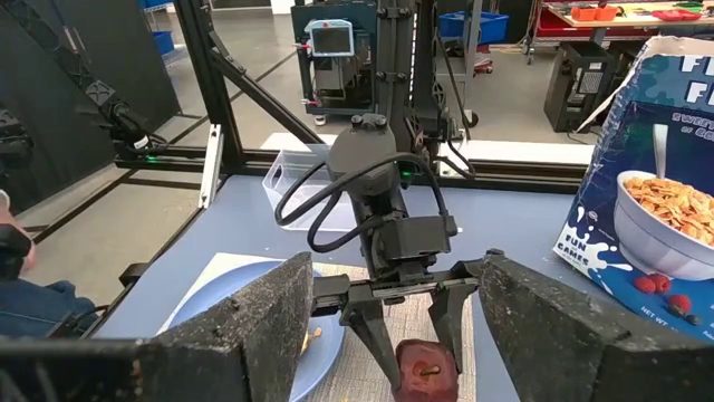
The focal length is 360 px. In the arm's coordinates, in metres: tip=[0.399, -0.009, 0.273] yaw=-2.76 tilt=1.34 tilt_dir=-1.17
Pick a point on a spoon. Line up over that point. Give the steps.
Spoon: at (661, 128)
Going straight down, the gripper lands: below the image
Error right in the image ≈ 0.270 m
Error up in the image ≈ 0.238 m
Image right, in the arm's axes = (cos(yaw), sin(yaw)) = (cos(-2.76), sin(-2.76)) = (-0.928, -0.372)
Image up, in the arm's axes = (-sin(yaw), cos(yaw)) = (0.372, -0.928)
Move = error right × image right + error up × image up = 0.270 × (-0.928, -0.372) + 0.238 × (0.372, -0.928) = (-0.162, -0.321) m
New position = tip + move = (0.399, -0.009) + (-0.162, -0.321) = (0.237, -0.330) m
Length of the move = √((-0.162)² + (-0.321)²) = 0.360 m
Lined up already (within 0.02 m)? 0.360 ≥ 0.02, so no
